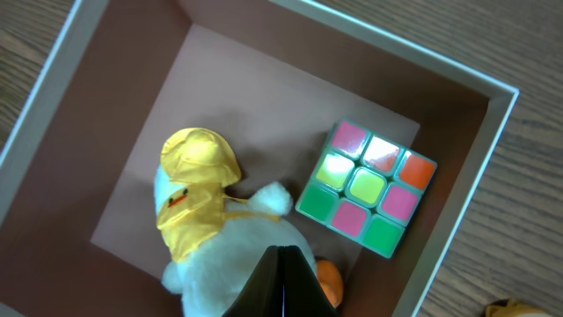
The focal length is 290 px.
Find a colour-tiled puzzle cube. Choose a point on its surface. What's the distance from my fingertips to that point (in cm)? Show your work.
Where the fingertips would meet: at (278, 262), depth ≈ 9.5 cm
Colour-tiled puzzle cube: at (372, 174), depth ≈ 15.0 cm
Forward = object depth - fingertip depth = 15.0 - 9.5 = 5.5 cm
Right of the fingertips ≈ 4.9 cm
Down from the fingertips ≈ -2.6 cm
Total distance = √(forward² + right² + down²) = √(5.5² + 4.9² + (-2.6)²) = 7.8 cm
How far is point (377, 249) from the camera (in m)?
0.15
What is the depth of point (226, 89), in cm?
21.6
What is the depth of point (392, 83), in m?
0.16
